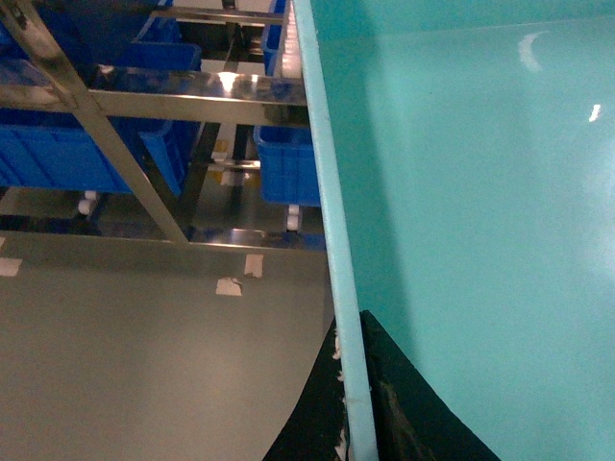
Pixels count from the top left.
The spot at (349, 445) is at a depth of 7 centimetres.
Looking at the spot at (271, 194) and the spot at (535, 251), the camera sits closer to the spot at (535, 251).
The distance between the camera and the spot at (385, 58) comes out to 19 centimetres.
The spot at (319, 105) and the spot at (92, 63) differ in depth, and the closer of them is the spot at (319, 105).
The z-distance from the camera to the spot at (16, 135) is 66 centimetres.
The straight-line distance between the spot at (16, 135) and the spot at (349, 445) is 81 centimetres.
